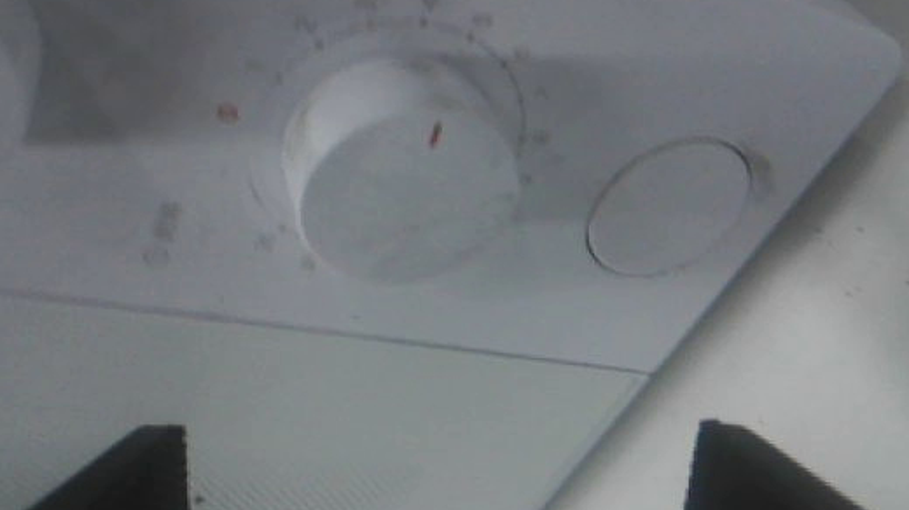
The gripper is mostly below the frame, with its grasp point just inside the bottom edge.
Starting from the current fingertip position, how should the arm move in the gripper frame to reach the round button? The round button is 0.050 metres to the right, 0.020 metres up and 0.067 metres forward.
